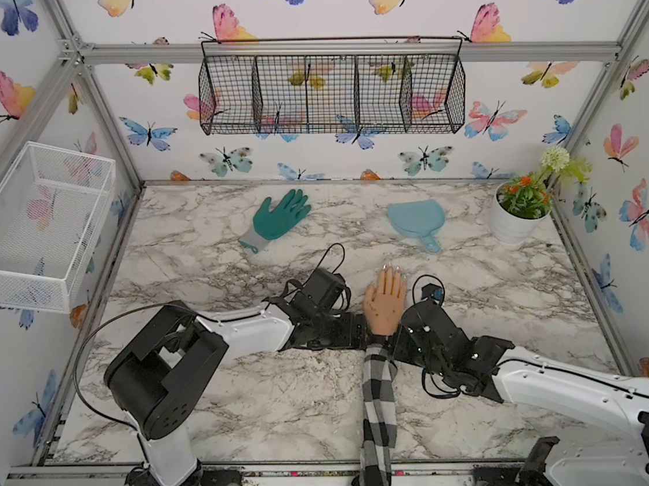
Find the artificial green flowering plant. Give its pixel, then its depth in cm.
(518, 196), 97.3 cm
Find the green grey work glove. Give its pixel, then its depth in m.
(269, 224), 1.135 m
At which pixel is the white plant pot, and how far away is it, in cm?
(521, 214), 102.8 cm
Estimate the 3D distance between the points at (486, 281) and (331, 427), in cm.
49.5
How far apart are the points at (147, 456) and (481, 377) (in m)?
0.456
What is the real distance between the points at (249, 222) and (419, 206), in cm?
45.6
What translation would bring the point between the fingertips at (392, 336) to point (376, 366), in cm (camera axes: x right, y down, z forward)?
-3.5, 5.1, -2.8
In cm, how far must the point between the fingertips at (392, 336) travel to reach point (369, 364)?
7.1
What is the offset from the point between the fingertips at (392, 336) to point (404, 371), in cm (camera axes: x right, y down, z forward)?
3.0, 7.8, 2.9
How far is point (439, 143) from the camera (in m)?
1.184
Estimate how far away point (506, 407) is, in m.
0.851
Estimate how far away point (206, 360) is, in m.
0.474
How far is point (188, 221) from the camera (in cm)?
115.1
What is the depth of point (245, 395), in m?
0.867
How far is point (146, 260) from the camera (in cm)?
107.1
